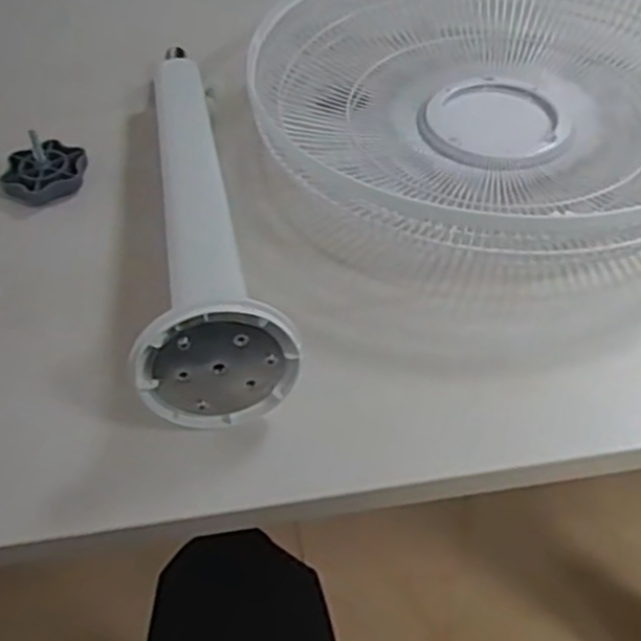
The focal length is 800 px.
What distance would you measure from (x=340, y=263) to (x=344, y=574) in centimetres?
81.3

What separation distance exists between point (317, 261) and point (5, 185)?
11.45 inches

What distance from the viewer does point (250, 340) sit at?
1.623 feet

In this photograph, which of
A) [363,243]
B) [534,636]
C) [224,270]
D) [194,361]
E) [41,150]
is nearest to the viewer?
[194,361]

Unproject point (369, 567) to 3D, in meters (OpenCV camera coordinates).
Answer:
(0.078, 0.398, 1.316)

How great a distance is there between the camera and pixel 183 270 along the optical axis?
0.55 metres

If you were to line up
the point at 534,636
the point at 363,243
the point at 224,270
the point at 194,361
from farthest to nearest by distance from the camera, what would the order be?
the point at 534,636
the point at 363,243
the point at 224,270
the point at 194,361

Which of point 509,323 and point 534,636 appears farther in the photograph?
point 534,636

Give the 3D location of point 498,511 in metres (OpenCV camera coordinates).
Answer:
(0.284, 0.306, 1.306)

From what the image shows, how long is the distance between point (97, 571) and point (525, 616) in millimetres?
653

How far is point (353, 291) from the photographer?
0.62m

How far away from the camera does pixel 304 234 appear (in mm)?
656

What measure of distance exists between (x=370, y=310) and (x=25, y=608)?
871mm

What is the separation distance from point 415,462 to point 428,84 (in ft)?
1.32

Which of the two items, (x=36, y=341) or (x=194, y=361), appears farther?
(x=36, y=341)

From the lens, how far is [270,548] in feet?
2.38

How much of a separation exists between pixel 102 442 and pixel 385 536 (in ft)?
2.84

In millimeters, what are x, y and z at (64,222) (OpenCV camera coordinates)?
(-225, -86, 694)

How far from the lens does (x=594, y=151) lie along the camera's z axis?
28.47 inches

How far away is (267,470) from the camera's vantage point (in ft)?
1.73

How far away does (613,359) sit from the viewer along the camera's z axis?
59.4 cm

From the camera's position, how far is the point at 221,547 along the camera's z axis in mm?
716

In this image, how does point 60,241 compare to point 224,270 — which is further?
point 60,241
